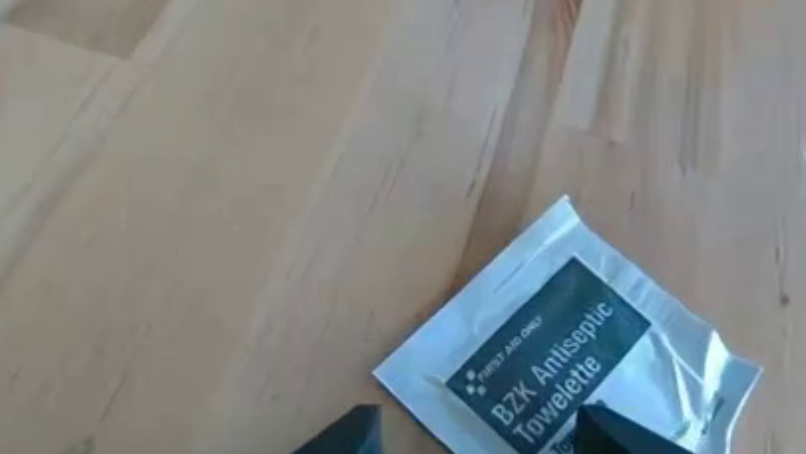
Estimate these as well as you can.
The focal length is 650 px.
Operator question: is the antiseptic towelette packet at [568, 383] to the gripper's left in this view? no
